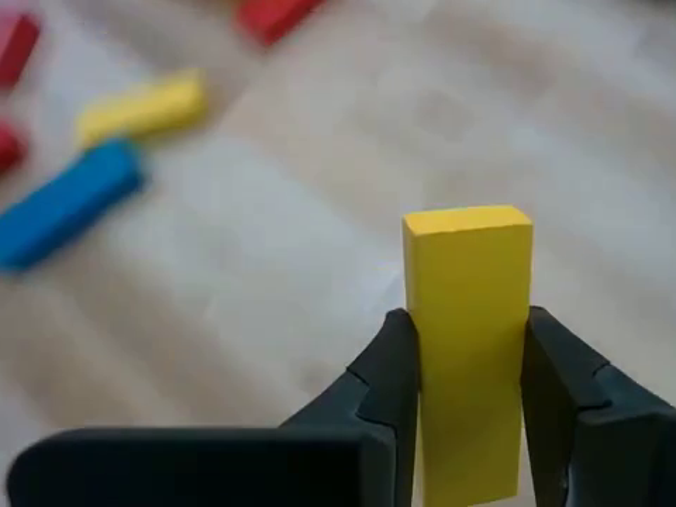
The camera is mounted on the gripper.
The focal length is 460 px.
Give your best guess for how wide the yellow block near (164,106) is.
The real width of the yellow block near (164,106) is roughly 1.1 inches.
